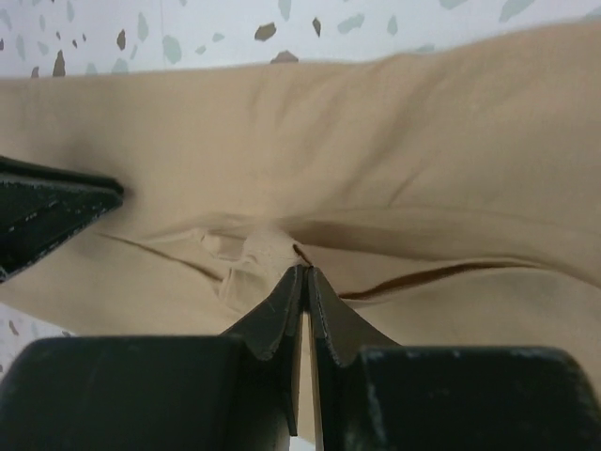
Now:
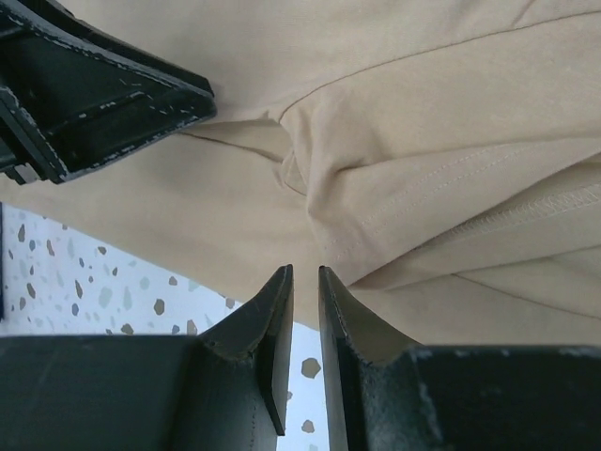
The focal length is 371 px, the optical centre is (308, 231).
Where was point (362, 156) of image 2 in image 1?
hidden
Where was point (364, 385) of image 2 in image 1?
on the gripper
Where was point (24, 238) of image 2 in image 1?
out of view
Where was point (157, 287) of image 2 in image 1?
hidden
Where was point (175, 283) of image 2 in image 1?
hidden
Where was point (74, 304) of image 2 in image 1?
hidden
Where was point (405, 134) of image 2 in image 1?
hidden
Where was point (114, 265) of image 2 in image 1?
hidden
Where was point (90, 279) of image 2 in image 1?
hidden
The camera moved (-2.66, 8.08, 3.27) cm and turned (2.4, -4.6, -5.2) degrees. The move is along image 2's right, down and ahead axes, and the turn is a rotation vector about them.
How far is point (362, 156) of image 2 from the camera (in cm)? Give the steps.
Match in image 1: hidden, so can't triangulate
Depth ≈ 18.1 cm
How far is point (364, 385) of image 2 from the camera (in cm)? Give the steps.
Match in image 1: it moves with the camera, so can't triangulate
Depth ≈ 4.7 cm
